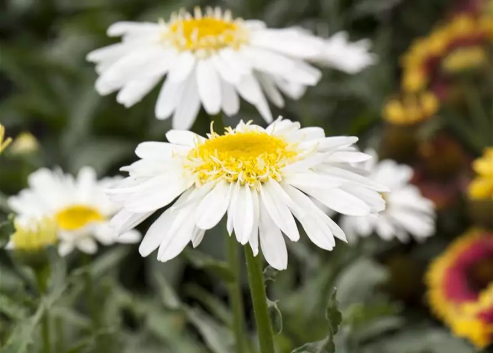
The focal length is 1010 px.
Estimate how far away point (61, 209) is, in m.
0.419
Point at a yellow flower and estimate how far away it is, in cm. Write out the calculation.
Location: (411, 108)
Edges: (383, 115), (438, 102)
Span in the image = √((438 − 383)² + (115 − 102)²) = 57 px
True span ≈ 3.1 cm
Distance = focal length × true span ÷ span in the image = 1010 × 3.1 ÷ 57 = 54.9 cm
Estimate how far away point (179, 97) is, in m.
0.349
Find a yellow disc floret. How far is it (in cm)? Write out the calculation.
Location: (240, 158)
Edges: (187, 161), (297, 153)
Span in the image = √((297 − 187)² + (161 − 153)²) = 110 px
True span ≈ 3.0 cm
Distance = focal length × true span ÷ span in the image = 1010 × 3.0 ÷ 110 = 27.5 cm
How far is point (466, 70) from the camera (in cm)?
53.2
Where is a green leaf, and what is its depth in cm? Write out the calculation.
Location: (210, 265)
Edges: (184, 251), (234, 277)
Span in the image = √((234 − 184)² + (277 − 251)²) = 56 px
True span ≈ 1.9 cm
Distance = focal length × true span ÷ span in the image = 1010 × 1.9 ÷ 56 = 34.3 cm
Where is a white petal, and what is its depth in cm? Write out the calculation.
Location: (272, 241)
Edges: (260, 202), (280, 269)
Span in the image = √((280 − 260)² + (269 − 202)²) = 70 px
True span ≈ 1.8 cm
Distance = focal length × true span ÷ span in the image = 1010 × 1.8 ÷ 70 = 26.0 cm
